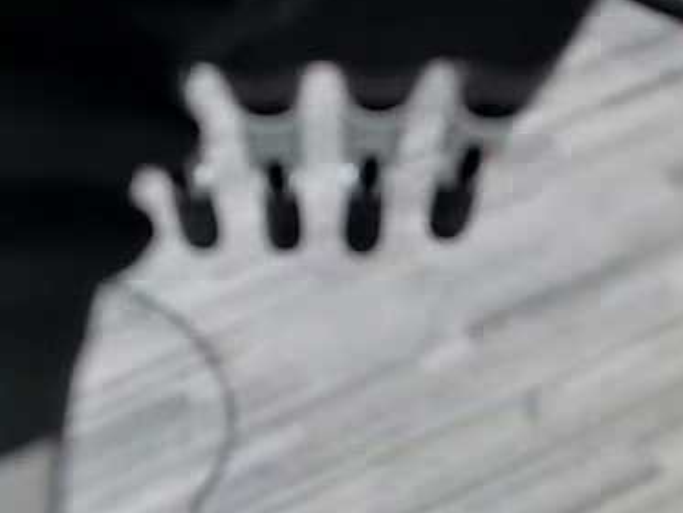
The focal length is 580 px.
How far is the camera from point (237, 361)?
0.64 metres

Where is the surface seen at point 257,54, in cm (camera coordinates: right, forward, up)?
(-1.5, 10.6, 3.4)

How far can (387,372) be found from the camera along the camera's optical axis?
0.64m

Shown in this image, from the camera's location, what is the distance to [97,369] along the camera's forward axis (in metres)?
0.64

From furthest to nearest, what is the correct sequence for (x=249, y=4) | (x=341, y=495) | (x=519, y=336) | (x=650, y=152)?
(x=650, y=152) > (x=519, y=336) > (x=341, y=495) > (x=249, y=4)

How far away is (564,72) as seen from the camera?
0.77 metres

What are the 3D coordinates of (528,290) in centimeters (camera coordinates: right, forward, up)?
(21.7, 67.3, -4.0)

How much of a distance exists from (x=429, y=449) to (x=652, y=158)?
1.467 ft

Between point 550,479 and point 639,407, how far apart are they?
0.13 m

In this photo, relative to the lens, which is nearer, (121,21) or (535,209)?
(121,21)

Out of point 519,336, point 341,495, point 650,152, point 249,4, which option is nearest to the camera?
point 249,4

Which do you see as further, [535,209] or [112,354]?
[535,209]

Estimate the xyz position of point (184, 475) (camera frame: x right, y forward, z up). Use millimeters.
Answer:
(-171, 599, -236)

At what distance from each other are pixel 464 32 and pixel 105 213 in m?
0.08

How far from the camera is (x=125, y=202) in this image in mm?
130

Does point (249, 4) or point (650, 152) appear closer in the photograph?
point (249, 4)

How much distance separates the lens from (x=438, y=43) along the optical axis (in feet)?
0.35

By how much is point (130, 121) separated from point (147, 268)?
59.1cm

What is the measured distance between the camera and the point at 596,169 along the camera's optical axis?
723 millimetres

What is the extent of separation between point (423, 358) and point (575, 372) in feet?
0.56

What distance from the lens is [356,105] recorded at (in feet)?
0.46

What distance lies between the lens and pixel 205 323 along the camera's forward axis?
65.5cm

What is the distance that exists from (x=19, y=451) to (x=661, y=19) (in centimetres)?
88.3
